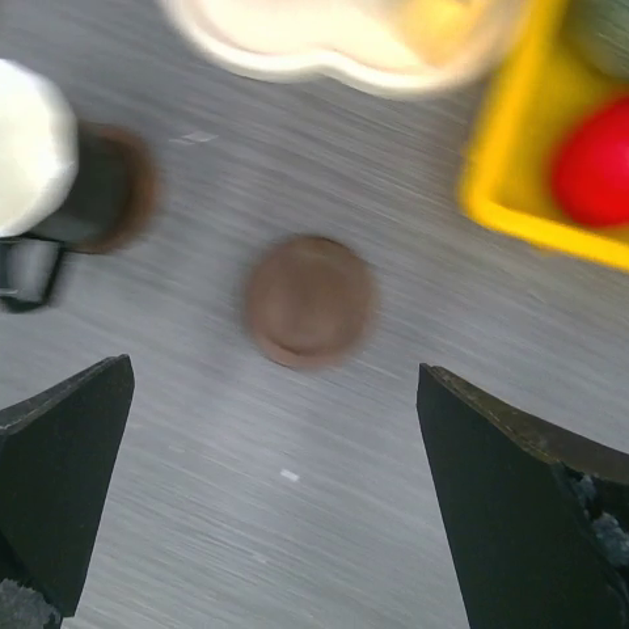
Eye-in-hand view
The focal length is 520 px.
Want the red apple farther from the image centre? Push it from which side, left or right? left
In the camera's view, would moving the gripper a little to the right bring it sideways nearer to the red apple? yes
